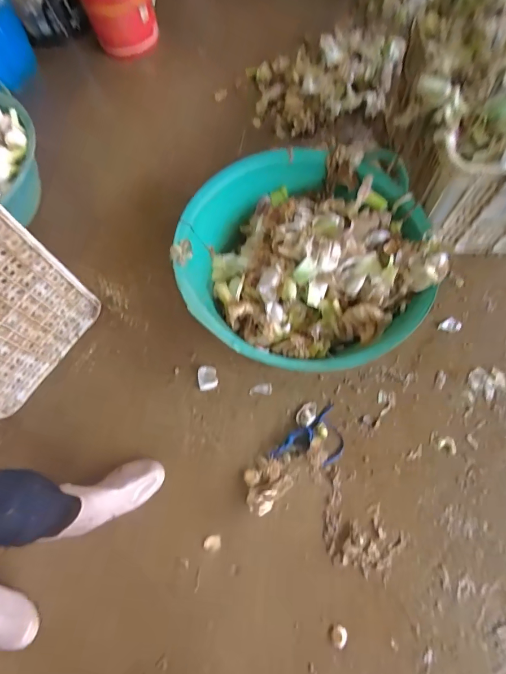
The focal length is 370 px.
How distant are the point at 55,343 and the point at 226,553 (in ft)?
2.025

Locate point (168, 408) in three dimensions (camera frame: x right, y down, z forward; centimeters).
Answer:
(-20.2, 17.2, 88.7)

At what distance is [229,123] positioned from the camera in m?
1.286

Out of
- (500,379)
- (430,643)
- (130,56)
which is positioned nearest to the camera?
(430,643)

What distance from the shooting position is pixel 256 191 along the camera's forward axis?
973 mm

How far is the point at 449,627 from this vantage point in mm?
703

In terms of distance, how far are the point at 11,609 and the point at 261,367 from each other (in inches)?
27.30

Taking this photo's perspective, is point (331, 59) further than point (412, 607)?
Yes

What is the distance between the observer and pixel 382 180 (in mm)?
907

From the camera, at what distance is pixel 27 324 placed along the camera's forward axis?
0.797 meters

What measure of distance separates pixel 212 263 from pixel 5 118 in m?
0.741

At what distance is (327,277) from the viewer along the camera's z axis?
82.3 cm

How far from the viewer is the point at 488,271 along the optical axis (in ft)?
3.288

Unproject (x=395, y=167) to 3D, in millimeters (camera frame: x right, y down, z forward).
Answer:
(339, -402, 881)

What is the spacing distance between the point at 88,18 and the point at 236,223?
1.064m

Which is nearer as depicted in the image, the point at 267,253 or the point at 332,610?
the point at 332,610

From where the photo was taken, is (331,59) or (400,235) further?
(331,59)

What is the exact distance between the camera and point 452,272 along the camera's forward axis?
97.5 centimetres

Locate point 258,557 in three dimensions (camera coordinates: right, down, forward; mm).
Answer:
(11, 447, 750)

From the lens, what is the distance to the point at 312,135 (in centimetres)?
113.4

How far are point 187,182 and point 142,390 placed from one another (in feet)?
3.462

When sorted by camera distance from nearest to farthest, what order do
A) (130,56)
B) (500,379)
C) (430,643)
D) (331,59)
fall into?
(430,643) → (500,379) → (331,59) → (130,56)

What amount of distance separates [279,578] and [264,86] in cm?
147.3
